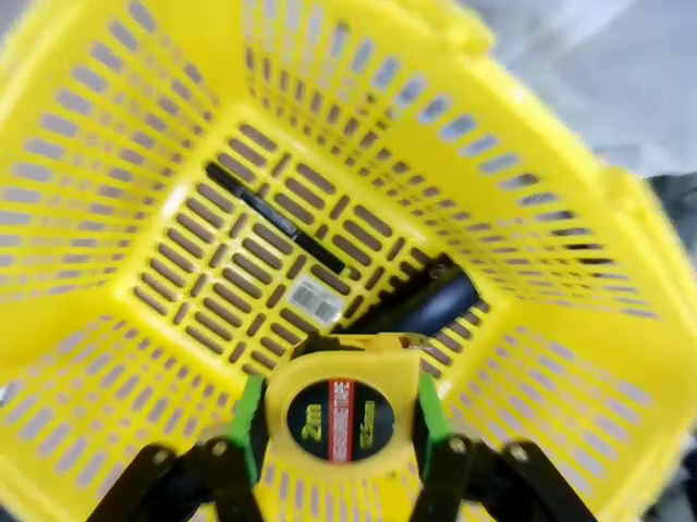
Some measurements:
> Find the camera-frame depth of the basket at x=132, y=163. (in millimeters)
About 204 mm from the camera.
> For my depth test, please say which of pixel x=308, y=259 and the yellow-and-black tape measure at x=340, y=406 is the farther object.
Pixel x=308, y=259, by depth.
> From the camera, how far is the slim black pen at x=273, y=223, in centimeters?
I'd estimate 28 cm.
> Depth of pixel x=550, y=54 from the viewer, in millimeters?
That's 274 mm.
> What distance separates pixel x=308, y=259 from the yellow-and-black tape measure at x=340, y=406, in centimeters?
~18 cm
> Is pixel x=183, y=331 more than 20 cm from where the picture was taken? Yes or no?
Yes.
